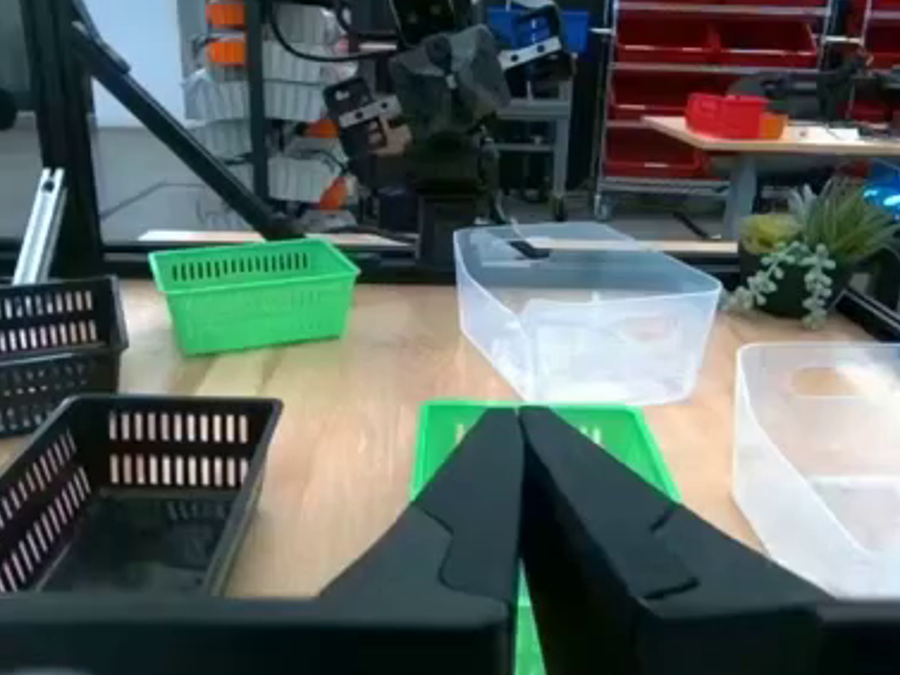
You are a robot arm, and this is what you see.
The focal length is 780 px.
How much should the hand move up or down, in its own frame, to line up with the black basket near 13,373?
Down by 13.3 cm.
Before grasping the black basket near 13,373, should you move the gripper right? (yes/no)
No.
